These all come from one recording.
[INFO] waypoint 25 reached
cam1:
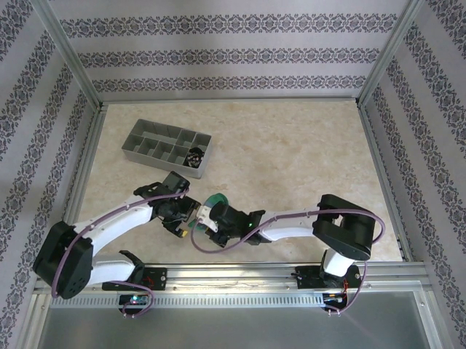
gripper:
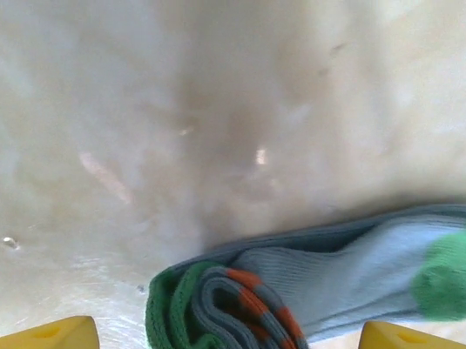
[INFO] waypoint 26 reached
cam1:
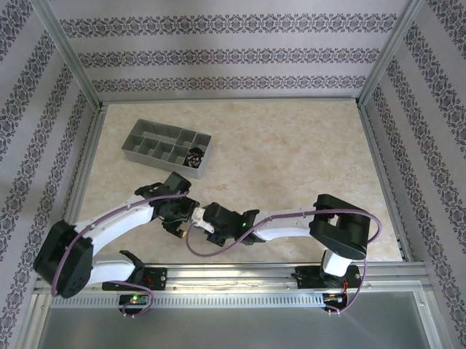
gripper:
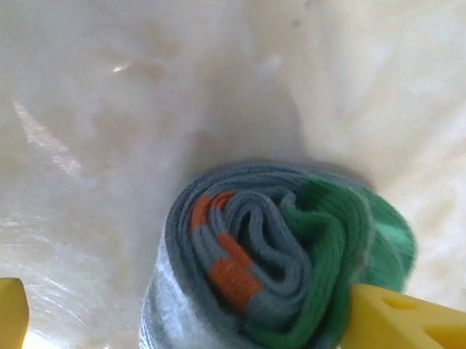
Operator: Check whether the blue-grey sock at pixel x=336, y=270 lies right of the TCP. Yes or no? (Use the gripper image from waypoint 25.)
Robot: Yes
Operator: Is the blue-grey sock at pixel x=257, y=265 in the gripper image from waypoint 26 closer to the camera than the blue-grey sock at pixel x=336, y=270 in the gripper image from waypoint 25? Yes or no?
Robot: Yes
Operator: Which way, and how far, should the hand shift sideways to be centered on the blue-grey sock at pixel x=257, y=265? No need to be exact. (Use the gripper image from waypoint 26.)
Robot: 2 centimetres right
